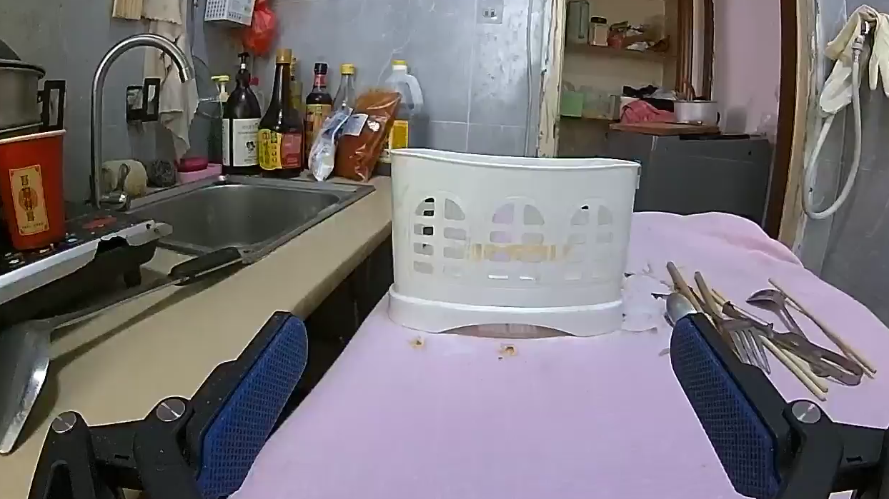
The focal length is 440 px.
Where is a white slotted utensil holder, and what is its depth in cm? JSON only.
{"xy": [513, 242], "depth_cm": 30.1}
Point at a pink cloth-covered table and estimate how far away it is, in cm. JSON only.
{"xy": [482, 458], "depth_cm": 18.7}
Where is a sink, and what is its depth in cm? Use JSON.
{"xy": [240, 209], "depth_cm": 76.6}
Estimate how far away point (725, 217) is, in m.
0.626
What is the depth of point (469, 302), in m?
0.309
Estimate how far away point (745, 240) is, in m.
0.537
